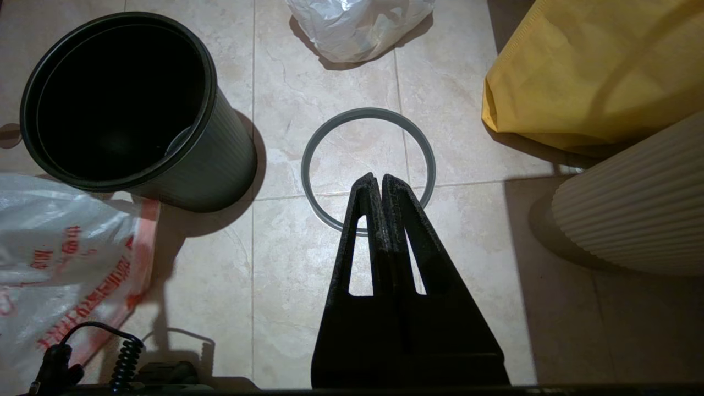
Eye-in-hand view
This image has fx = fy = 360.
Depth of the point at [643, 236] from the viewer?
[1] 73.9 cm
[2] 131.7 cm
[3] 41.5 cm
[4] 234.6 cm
[3] 41.5 cm
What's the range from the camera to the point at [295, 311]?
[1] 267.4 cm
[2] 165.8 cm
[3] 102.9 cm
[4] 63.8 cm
[4] 63.8 cm
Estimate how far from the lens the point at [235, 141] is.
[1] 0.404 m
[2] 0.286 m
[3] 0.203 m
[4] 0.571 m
[4] 0.571 m
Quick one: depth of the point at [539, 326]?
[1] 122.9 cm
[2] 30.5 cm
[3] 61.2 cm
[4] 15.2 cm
[3] 61.2 cm
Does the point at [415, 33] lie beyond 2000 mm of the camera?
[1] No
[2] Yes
[1] No
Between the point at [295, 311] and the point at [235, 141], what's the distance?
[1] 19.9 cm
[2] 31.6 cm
[2] 31.6 cm
